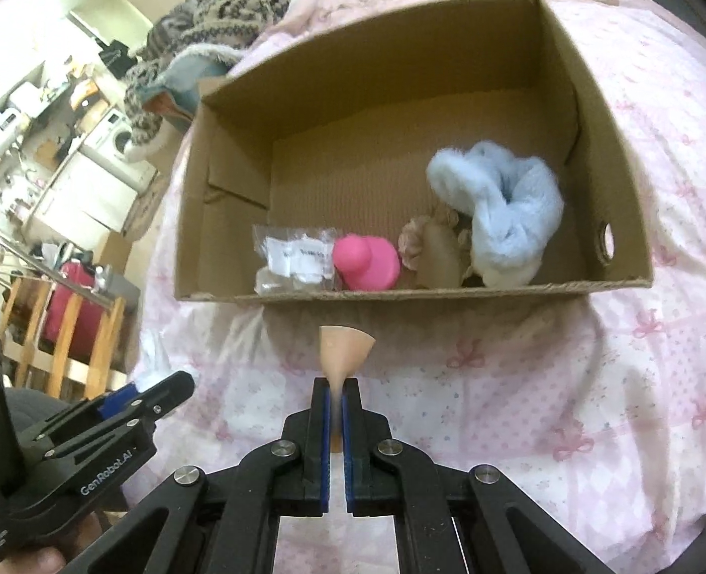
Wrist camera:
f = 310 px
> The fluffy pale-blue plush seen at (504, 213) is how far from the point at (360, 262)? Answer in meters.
approximately 0.100 m
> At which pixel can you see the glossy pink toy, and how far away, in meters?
(368, 263), 0.213 m
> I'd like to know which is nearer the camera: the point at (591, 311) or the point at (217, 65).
the point at (591, 311)
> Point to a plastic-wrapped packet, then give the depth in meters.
(295, 261), 0.222 m
